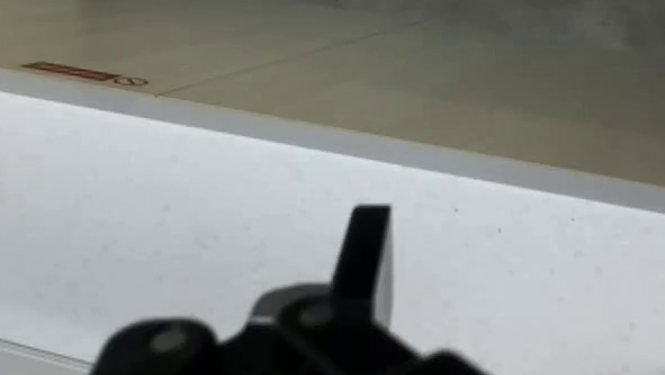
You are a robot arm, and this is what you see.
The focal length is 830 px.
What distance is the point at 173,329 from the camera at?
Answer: 4.5 in
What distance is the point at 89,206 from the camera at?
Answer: 18.9 in
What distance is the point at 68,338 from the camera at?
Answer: 20.2 in
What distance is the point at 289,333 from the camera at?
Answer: 4.5 in
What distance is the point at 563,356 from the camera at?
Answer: 16.1 in
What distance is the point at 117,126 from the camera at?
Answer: 18.1 in
